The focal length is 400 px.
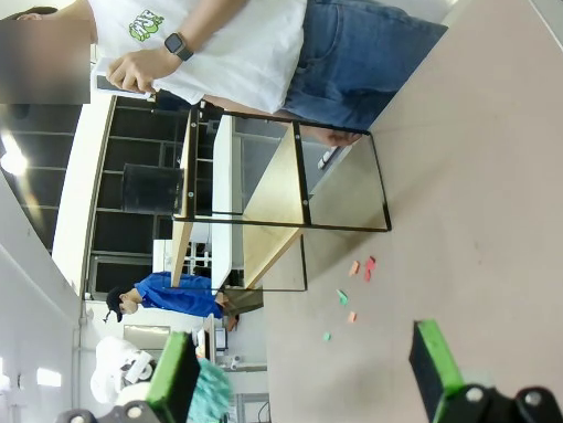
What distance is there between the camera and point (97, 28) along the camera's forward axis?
2.190 feet

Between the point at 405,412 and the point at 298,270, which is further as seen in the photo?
the point at 298,270

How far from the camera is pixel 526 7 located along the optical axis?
0.370m

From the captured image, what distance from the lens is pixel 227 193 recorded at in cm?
210.4

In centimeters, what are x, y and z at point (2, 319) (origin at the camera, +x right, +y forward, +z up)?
(-231.2, 261.5, -87.5)

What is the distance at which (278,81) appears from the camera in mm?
746

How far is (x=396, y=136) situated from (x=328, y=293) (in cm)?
39.1

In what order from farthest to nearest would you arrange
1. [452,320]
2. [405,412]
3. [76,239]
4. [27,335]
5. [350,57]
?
[76,239] > [27,335] > [350,57] > [405,412] > [452,320]

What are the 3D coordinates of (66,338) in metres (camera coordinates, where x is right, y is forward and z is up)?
(-2.865, 4.546, -1.669)

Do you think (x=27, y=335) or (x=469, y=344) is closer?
(x=469, y=344)

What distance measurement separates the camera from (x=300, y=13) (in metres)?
0.671

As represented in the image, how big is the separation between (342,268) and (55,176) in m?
5.645

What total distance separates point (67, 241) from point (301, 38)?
5389 mm

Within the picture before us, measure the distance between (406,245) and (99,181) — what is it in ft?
18.757

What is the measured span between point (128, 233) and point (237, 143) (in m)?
3.943

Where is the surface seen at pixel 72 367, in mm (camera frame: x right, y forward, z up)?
(-2942, 4712, -2160)

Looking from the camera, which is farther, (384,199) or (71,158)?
(71,158)

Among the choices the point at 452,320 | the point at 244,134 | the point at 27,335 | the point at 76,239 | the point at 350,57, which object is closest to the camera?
the point at 452,320

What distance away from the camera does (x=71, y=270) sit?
4.980 meters

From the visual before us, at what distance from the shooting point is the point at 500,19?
414 mm

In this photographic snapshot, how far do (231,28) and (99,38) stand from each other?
0.879 feet

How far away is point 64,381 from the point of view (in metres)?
4.296

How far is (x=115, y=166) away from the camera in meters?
5.636
